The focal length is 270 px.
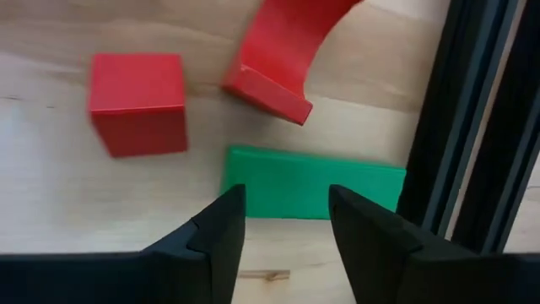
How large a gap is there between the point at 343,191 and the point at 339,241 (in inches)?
0.68

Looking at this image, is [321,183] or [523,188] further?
[523,188]

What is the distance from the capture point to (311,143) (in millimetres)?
142

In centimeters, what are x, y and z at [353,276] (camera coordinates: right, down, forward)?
(2.6, 3.9, 8.6)

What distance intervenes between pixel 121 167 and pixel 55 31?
0.057 m

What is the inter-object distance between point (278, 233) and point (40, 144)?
11.4 centimetres

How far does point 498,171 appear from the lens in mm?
172

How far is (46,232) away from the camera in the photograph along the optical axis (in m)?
0.116

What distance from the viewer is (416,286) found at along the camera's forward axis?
55mm

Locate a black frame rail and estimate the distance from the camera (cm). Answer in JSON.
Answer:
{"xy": [472, 127], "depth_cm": 15.8}

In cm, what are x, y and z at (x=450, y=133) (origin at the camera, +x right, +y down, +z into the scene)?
(10.0, -1.0, 15.0)

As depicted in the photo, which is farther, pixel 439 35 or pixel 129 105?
pixel 439 35

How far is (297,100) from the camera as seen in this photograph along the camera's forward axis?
0.364 ft

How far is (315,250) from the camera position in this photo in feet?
0.519

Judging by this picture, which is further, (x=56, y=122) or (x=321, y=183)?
(x=321, y=183)

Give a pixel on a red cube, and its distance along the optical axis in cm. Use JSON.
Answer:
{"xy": [137, 104], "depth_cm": 9.4}

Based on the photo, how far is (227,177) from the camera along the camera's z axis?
124 mm

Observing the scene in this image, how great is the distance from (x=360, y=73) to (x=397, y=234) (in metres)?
0.097

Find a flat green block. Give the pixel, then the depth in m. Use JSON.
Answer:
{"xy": [312, 181], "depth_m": 0.136}

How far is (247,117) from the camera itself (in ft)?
0.424
